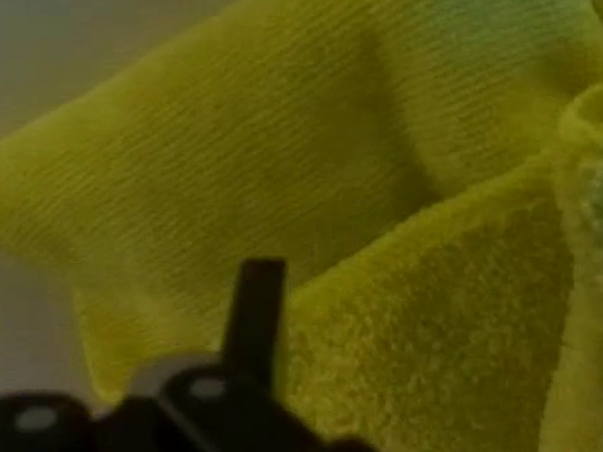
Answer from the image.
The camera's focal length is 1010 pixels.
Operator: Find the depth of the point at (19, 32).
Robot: About 0.241 metres.
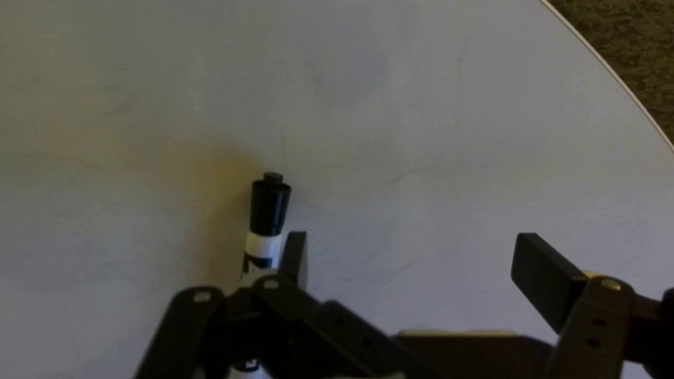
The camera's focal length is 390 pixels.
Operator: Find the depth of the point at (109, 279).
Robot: About 0.200 metres.
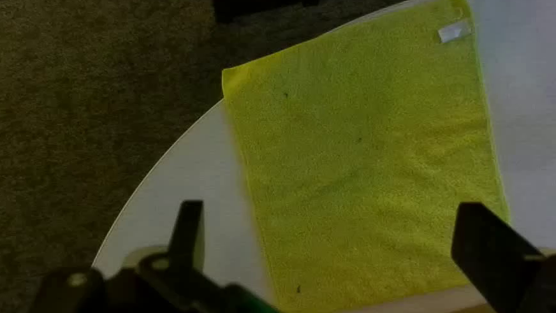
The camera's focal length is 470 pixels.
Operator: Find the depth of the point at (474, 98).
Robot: About 0.603 metres.
